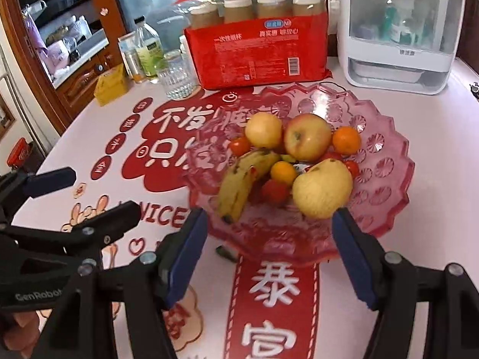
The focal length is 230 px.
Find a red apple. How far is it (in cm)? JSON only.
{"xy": [307, 137], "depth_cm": 29.2}
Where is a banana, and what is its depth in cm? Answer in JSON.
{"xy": [242, 181], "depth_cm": 25.3}
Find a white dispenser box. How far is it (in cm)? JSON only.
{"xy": [398, 25], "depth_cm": 34.6}
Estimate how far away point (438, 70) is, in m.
0.36
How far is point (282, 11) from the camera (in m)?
0.39
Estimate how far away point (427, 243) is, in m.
0.23
